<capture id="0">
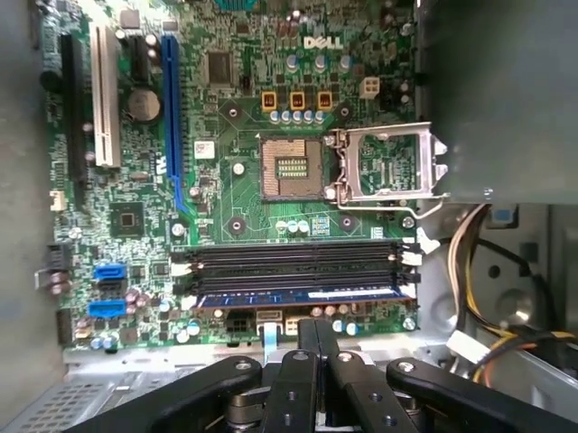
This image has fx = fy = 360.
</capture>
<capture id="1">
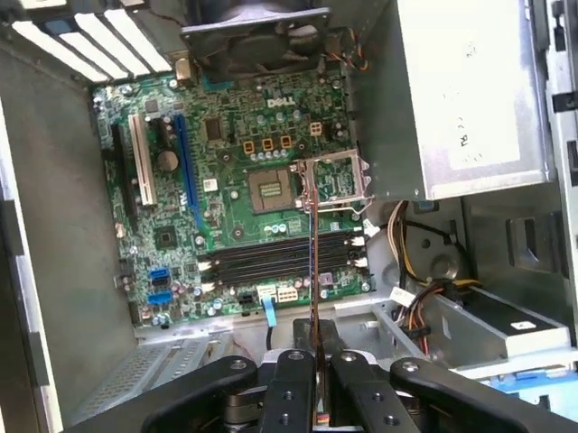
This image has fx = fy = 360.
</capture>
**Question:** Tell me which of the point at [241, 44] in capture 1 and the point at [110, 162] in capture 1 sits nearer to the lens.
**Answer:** Closer: the point at [241, 44] in capture 1

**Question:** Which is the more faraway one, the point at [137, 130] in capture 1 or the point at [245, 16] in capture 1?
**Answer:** The point at [137, 130] in capture 1 is further away.

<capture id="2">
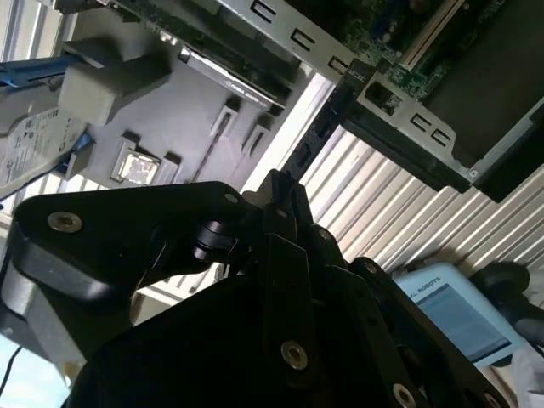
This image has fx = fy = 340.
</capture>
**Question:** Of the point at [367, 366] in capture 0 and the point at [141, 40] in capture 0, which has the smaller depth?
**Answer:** The point at [367, 366] in capture 0.

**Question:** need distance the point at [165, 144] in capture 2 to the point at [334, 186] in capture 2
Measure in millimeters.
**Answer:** Close to 191mm.

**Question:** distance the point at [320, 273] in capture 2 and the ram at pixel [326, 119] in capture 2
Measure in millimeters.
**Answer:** About 72mm apart.

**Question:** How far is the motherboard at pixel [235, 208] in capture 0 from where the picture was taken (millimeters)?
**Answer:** It's about 239mm away.

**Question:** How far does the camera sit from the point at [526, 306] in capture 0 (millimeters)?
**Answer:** 269mm from the camera.

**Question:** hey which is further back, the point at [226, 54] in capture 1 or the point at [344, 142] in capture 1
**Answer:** The point at [344, 142] in capture 1, by depth.

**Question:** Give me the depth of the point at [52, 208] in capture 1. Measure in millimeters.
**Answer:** Roughly 266mm.

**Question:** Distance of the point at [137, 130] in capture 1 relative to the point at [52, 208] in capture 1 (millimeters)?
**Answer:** Just about 108mm.

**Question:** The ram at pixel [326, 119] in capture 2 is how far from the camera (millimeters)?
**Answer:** 145mm.

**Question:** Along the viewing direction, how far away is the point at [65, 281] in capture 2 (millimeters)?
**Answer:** Looks like 65mm.

